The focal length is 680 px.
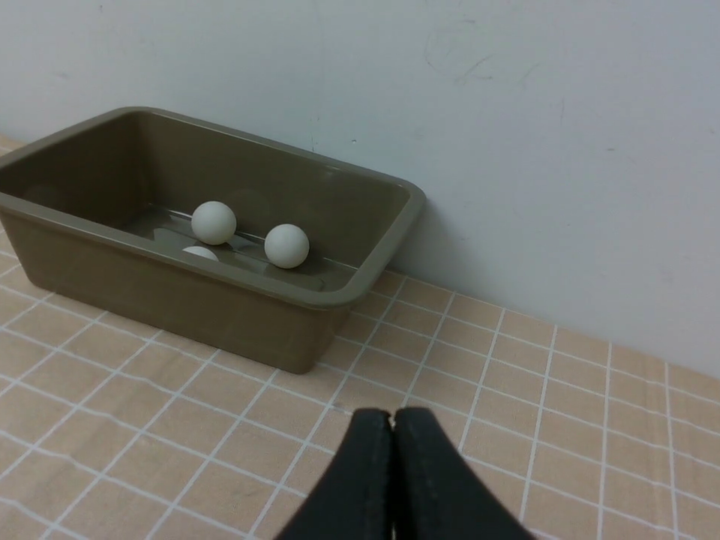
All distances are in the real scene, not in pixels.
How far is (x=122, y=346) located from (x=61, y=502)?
13.9 centimetres

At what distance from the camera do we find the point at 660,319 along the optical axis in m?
0.580

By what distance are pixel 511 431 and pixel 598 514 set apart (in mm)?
80

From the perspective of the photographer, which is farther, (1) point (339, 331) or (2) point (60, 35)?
(2) point (60, 35)

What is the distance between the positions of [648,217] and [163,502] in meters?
0.416

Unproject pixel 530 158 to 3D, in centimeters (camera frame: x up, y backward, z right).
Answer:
(9.2, -56.1, 14.1)

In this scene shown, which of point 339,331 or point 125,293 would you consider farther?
point 339,331

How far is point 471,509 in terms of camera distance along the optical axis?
0.081 meters

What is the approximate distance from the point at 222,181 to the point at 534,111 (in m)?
0.293

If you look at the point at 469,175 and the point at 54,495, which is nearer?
the point at 54,495

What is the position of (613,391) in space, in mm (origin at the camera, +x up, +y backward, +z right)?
(-98, -545, 204)

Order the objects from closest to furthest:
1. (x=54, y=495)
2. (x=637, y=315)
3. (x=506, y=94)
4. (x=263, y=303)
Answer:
(x=54, y=495) < (x=263, y=303) < (x=506, y=94) < (x=637, y=315)

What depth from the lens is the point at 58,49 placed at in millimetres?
693

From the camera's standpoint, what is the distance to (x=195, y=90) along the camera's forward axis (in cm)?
65.4

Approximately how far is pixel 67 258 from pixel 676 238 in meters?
0.467

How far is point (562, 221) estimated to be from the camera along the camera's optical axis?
1.884ft

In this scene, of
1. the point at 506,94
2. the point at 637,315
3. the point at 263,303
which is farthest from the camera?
the point at 637,315

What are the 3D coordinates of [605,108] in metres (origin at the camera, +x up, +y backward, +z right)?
(0.123, -0.521, 0.188)

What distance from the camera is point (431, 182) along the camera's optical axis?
604 millimetres

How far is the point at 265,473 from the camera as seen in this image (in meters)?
0.419

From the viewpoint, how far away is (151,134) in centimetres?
65.5

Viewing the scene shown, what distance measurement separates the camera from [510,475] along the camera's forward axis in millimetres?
449

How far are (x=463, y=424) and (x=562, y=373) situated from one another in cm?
12.0
